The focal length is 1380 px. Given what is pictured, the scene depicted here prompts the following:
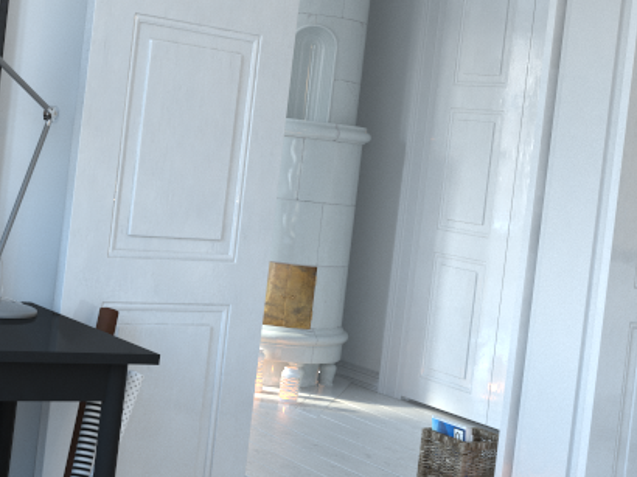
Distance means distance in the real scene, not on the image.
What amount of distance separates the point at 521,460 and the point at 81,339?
7.60 feet

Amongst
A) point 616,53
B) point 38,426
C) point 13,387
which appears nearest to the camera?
point 13,387

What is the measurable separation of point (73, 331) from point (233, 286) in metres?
0.81

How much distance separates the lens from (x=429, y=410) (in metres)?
6.91

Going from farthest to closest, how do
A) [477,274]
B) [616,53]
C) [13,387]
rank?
[477,274]
[616,53]
[13,387]

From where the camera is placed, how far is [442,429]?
5.00 meters

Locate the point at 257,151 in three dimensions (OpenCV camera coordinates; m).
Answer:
(-0.16, -0.23, 3.67)

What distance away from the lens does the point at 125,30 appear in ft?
10.9

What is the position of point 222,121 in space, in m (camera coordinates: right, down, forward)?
(-0.25, -0.30, 3.57)

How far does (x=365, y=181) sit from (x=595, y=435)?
3.19 m

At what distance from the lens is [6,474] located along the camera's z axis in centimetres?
323

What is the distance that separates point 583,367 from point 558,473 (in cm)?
35

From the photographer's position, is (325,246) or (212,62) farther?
(325,246)

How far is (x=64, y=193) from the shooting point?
345cm

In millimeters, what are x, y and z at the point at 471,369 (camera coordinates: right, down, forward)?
(715, 613, 6723)

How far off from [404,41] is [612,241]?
10.1 ft

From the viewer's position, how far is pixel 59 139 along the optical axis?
3.43 m

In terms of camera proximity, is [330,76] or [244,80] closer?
[244,80]

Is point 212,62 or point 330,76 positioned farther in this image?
point 330,76

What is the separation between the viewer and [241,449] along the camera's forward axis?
3.77 meters

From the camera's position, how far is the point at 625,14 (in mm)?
4517

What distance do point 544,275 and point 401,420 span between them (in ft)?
6.62

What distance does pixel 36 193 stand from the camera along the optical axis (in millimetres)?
3410
